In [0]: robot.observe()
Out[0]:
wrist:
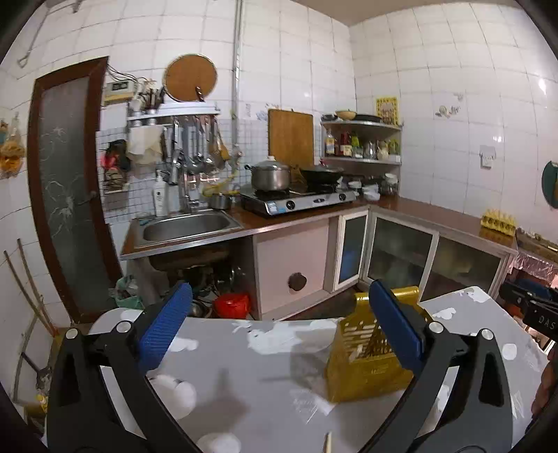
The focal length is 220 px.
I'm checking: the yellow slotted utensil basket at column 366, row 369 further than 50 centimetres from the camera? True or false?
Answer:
false
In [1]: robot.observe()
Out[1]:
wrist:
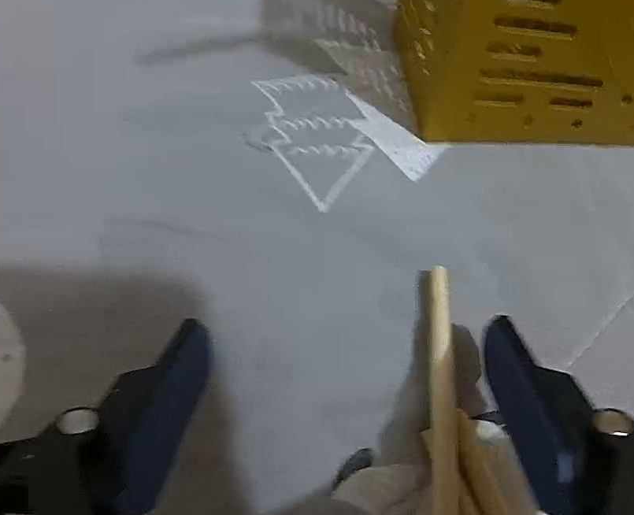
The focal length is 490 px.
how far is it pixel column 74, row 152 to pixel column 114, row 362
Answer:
8 centimetres
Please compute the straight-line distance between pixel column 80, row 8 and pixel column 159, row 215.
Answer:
15 centimetres
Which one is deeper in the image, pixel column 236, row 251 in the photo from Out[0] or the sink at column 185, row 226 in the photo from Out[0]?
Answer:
pixel column 236, row 251 in the photo from Out[0]
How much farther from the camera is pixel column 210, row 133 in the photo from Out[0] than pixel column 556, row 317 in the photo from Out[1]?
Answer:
113 centimetres
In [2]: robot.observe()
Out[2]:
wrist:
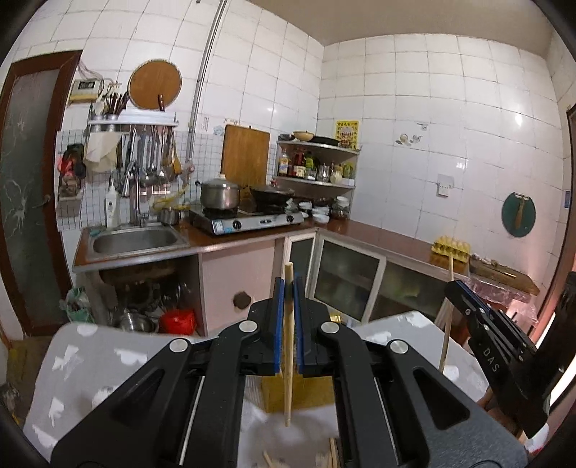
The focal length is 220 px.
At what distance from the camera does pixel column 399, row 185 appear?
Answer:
168 centimetres
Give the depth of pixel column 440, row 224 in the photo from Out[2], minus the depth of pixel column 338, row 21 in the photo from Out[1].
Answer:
128 centimetres
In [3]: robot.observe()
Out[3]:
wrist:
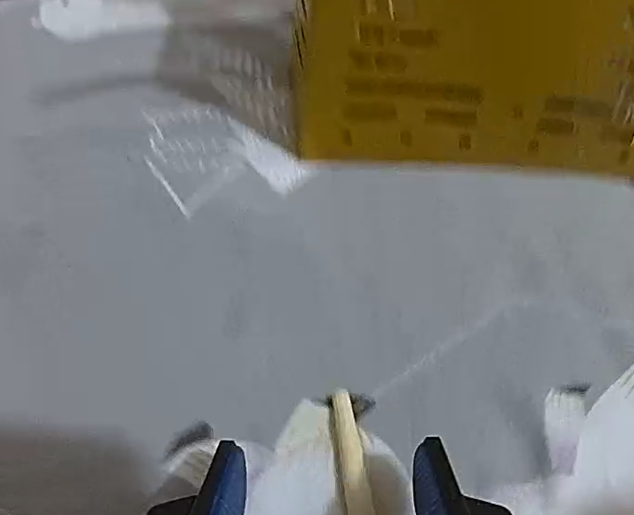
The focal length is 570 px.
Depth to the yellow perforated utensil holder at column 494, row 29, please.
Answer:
17 centimetres
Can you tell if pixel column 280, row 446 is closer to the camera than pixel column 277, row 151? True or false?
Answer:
true
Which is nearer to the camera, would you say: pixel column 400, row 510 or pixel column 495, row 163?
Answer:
pixel column 400, row 510
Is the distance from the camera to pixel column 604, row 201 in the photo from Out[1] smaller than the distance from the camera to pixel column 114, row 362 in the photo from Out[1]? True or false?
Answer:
false
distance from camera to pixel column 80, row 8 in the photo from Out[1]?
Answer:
20 centimetres
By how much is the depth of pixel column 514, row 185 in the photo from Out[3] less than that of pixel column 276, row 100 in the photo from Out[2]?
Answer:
152 centimetres
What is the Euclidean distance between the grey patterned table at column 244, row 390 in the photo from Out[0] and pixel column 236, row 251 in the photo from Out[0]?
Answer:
97 centimetres
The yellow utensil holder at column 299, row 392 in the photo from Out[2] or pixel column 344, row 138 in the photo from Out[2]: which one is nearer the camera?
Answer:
the yellow utensil holder at column 299, row 392 in the photo from Out[2]
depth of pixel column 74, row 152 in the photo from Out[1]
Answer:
16 centimetres
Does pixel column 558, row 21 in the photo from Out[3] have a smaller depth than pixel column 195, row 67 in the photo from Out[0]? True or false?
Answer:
true
